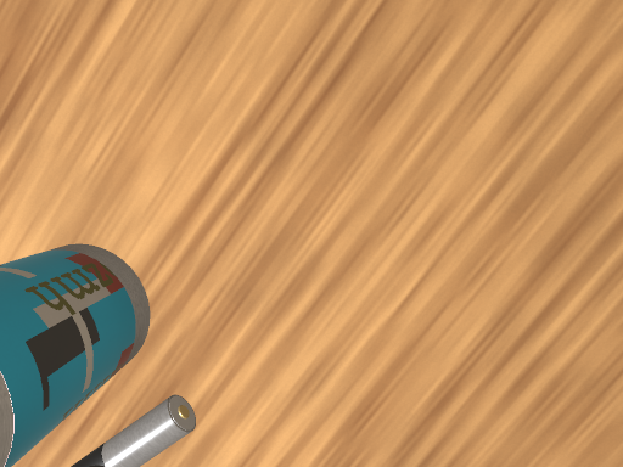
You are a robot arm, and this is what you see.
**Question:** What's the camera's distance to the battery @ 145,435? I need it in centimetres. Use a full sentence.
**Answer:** The z-distance from the camera to the battery @ 145,435 is 22.0 centimetres.

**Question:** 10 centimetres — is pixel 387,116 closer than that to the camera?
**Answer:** No.

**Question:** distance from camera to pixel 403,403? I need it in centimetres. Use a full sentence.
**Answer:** Pixel 403,403 has a depth from the camera of 22.5 centimetres.

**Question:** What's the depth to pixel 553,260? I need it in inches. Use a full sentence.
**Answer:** Relative to the camera, pixel 553,260 sits at a depth of 8.3 inches.

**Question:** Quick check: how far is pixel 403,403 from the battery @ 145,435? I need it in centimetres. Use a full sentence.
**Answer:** The estimated distance from the battery @ 145,435 to pixel 403,403 is 11.5 centimetres.

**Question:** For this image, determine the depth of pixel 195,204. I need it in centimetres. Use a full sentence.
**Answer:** The distance between the lens and pixel 195,204 is 22.1 centimetres.

